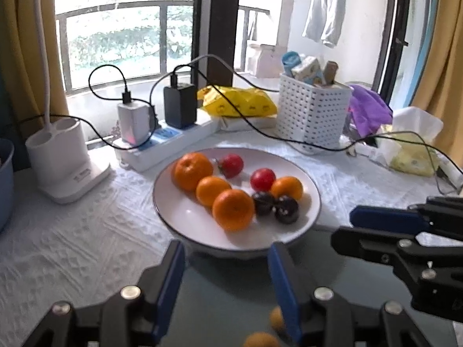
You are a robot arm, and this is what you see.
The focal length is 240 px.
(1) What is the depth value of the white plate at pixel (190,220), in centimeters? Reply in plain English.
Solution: In camera coordinates, the white plate at pixel (190,220) has a depth of 24.3 cm.
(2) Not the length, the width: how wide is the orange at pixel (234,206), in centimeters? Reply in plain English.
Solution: Side to side, the width of the orange at pixel (234,206) is about 3.8 cm.
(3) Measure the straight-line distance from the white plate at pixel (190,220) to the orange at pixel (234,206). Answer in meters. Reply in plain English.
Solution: Taking depth into account, the white plate at pixel (190,220) and the orange at pixel (234,206) are 0.054 m apart.
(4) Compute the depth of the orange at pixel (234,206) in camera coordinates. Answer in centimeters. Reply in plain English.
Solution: The z-distance from the camera to the orange at pixel (234,206) is 21.5 cm.
